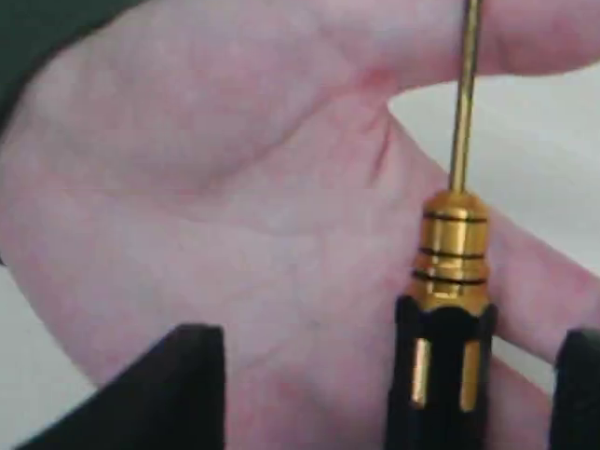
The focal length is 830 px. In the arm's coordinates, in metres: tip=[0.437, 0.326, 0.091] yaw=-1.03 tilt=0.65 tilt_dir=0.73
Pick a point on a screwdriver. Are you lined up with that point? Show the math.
Screwdriver: at (442, 414)
Spot straight below the gripper: (400, 393)
Error right in the image ~ 0.007 m
Error up in the image ~ -0.003 m
Image right, in the arm's axes = (cos(yaw), sin(yaw)) = (cos(-1.03), sin(-1.03)) = (0.515, -0.857)
Image up, in the arm's axes = (-sin(yaw), cos(yaw)) = (0.857, 0.515)
Move = error right * image right + error up * image up = 0.007 * (0.515, -0.857) + (-0.003) * (0.857, 0.515) = (0.001, -0.008) m
Goal = tip + move = (0.437, 0.326) + (0.001, -0.008) = (0.438, 0.318) m
Length of the move = sqrt(0.001**2 + (-0.008)**2) = 0.008 m
Lined up (within 0.02 m)? 0.008 < 0.02, so yes
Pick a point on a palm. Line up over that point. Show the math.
Palm: at (241, 170)
Spot straight below the gripper: (400, 393)
Error right in the image ~ -0.028 m
Error up in the image ~ 0.038 m
Image right, in the arm's axes = (cos(yaw), sin(yaw)) = (cos(-1.03), sin(-1.03)) = (0.515, -0.857)
Image up, in the arm's axes = (-sin(yaw), cos(yaw)) = (0.857, 0.515)
Move = error right * image right + error up * image up = -0.028 * (0.515, -0.857) + 0.038 * (0.857, 0.515) = (0.018, 0.044) m
Goal = tip + move = (0.437, 0.326) + (0.018, 0.044) = (0.455, 0.370) m
Length of the move = sqrt(0.018**2 + 0.044**2) = 0.048 m
Already lined up (within 0.02 m)? 0.048 >= 0.02, so no
